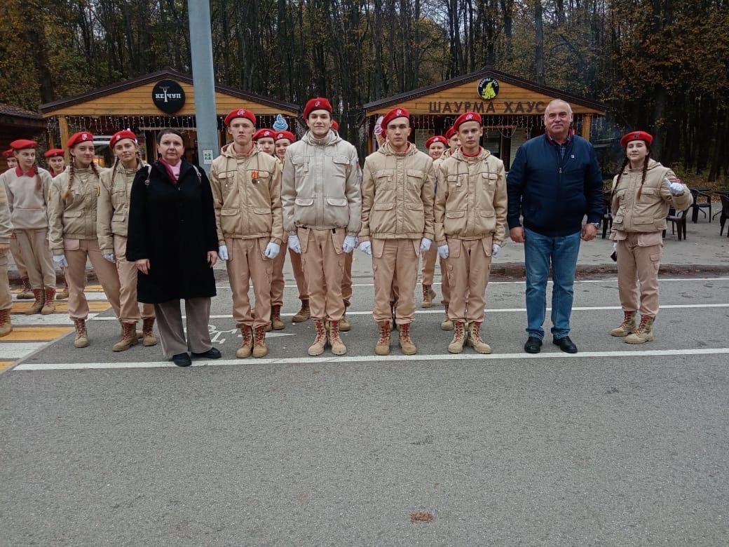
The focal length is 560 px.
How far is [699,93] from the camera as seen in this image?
2814 cm

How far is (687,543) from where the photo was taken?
8.30 ft

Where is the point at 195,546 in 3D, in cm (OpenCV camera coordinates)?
(-77, 125, 256)

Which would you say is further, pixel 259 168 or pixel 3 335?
pixel 3 335

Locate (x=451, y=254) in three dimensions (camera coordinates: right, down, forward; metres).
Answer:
(0.82, -0.18, 5.23)

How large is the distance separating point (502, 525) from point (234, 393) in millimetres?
2407

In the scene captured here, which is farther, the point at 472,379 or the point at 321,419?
the point at 472,379

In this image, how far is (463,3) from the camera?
3086cm

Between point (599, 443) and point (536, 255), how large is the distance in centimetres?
217

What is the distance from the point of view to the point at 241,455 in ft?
11.1

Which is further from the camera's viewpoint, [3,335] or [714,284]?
[714,284]

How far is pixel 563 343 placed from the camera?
17.4ft

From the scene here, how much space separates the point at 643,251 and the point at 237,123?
13.5 ft

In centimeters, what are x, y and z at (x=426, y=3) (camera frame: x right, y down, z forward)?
(331, -1442, 2986)

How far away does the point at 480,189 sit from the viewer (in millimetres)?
5113

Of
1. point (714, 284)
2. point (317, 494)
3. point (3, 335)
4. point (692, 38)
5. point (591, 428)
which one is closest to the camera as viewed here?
point (317, 494)

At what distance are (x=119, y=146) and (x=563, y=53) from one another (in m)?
27.4

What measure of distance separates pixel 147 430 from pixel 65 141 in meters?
15.3

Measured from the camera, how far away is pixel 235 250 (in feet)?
17.2

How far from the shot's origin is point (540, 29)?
2192cm

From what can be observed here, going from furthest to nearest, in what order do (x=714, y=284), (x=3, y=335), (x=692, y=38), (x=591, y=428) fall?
(x=692, y=38), (x=714, y=284), (x=3, y=335), (x=591, y=428)

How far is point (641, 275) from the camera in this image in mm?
5578

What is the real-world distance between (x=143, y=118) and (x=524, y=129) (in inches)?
479
